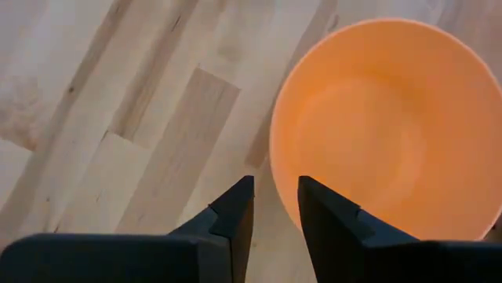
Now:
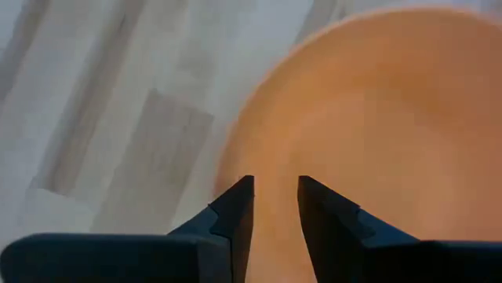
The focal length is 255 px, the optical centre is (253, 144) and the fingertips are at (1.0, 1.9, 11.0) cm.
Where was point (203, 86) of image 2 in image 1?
[234, 67]
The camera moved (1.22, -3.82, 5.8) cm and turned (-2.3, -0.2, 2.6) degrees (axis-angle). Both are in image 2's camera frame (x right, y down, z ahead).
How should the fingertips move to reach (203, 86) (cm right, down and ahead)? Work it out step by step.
Same point in image 1: (234, 67)
Lens distortion: small
Corrected for the turn = (234, 67) rotated by (2.3, 0.2, -2.6) degrees = (231, 57)
Parallax in y = 57 - 86 = -29 px
Pixels from centre = 57 - 144 = -87 px
Depth = (focal length × move down - pixels from centre × move ahead) / parallax = (255 × (-3.82) - (-87) × 5.8) / (-29) = (-974.1 - (-504.6)) / (-29) = -469.5 / (-29) = 16.2 cm
Right of the camera = (x - centre x) × depth / focal length = (203 - 253) × 16.2 / 255 = -3.2 cm
Down from the camera = (y - centre y) × depth / focal length = (86 - 144) × 16.2 / 255 = -3.7 cm
Offset = (right, down, depth) - fingertips = (-3.2, -3.7, 16.2) - (1.0, 1.9, 11.0) = (-4.2, -5.6, 5.2) cm
If I closed now, would that point be between the fingertips? no
